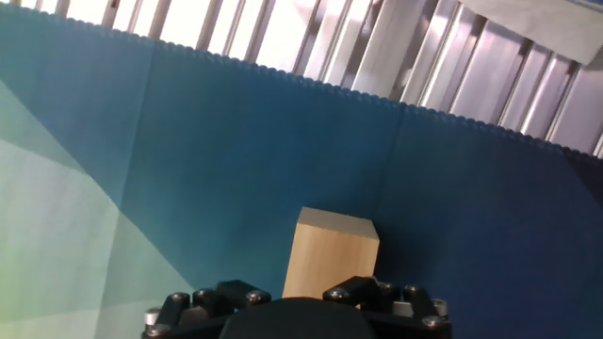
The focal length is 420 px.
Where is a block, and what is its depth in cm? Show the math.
Location: (335, 239)
Edges: (291, 251), (374, 268)
Span in the image = √((374 - 291)² + (268 - 251)²) = 85 px
Actual span ≈ 6.0 cm
Depth = focal length · actual span / span in the image = 420 · 6.0 / 85 = 29.6 cm
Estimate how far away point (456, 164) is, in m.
0.346
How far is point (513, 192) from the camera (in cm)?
34.6
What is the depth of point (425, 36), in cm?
33.8
